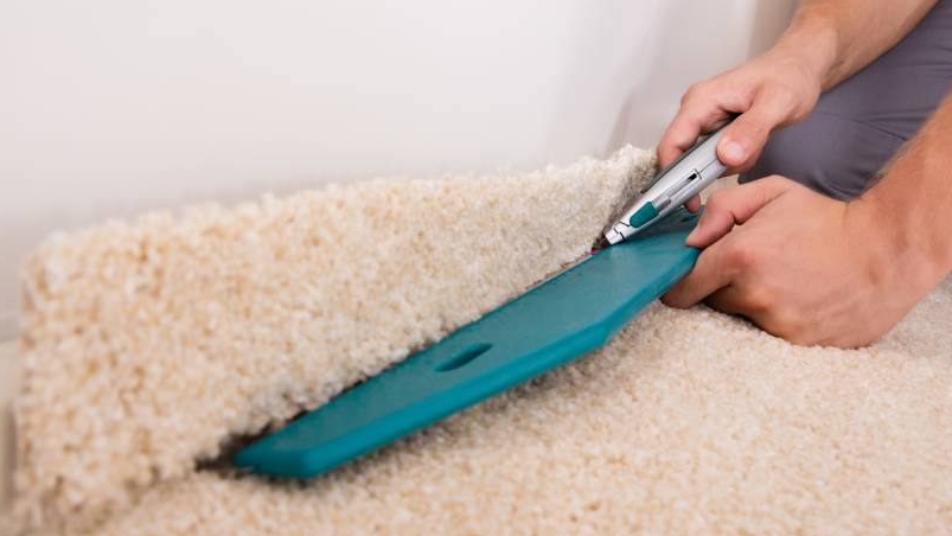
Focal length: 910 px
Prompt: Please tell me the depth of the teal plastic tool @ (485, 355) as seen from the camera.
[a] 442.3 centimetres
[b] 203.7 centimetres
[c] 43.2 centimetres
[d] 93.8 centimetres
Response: c

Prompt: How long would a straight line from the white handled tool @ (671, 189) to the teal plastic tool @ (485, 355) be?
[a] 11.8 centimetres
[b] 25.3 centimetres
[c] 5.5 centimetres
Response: b

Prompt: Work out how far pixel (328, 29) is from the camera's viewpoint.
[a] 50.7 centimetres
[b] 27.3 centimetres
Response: a

